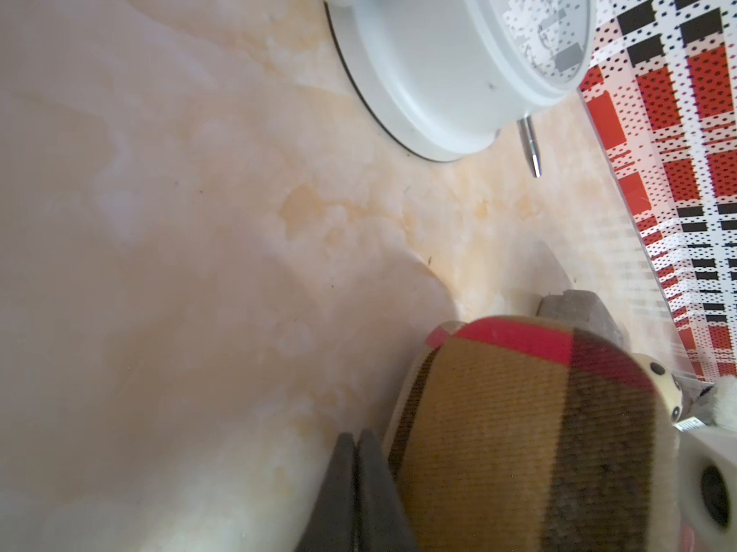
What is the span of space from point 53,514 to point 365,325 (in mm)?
101

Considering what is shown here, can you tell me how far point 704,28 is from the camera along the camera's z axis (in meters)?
0.257

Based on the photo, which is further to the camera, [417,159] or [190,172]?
[417,159]

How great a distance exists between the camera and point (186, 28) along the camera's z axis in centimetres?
8.9

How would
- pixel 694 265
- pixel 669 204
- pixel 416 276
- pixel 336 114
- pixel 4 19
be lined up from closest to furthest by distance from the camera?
1. pixel 4 19
2. pixel 336 114
3. pixel 416 276
4. pixel 669 204
5. pixel 694 265

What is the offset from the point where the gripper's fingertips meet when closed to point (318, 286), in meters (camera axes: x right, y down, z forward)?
(-0.014, -0.046, 0.021)

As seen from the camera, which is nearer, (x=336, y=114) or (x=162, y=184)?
(x=162, y=184)

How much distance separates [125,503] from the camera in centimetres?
8.0

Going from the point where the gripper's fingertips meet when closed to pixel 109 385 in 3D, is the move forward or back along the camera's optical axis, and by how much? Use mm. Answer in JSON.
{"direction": "back", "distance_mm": 17}

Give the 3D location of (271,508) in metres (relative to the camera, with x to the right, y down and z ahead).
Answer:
(-0.033, 0.074, 0.105)

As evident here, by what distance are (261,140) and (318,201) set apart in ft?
0.089

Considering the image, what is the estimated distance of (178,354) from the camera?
88 millimetres

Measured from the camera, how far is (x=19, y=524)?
6.8cm

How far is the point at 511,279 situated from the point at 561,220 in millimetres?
85

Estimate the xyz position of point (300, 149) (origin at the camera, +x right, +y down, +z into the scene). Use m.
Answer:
(-0.025, -0.043, 0.112)

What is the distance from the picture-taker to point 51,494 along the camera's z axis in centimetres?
7.2

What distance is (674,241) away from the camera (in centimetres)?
45.1

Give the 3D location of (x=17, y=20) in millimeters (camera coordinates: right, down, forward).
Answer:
(-82, -56, 67)

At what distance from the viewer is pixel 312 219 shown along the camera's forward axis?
115mm

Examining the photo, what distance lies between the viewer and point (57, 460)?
0.072 m

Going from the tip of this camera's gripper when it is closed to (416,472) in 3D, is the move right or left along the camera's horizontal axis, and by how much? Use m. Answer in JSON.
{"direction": "right", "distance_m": 0.019}

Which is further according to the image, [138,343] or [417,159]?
[417,159]

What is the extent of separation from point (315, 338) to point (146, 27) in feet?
0.333

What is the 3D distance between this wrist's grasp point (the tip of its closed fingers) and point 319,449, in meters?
0.028

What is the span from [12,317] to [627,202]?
54.6 cm

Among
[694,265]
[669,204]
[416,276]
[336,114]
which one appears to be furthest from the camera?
[694,265]

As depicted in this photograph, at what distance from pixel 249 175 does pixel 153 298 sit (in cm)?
4.6
